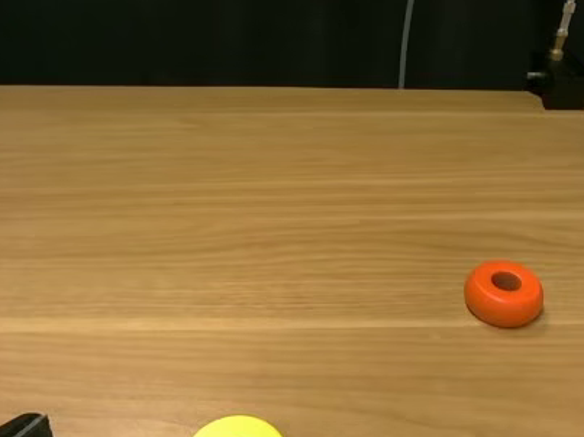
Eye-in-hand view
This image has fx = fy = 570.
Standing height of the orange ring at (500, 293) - 2.0 cm
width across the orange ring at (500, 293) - 4.2 cm
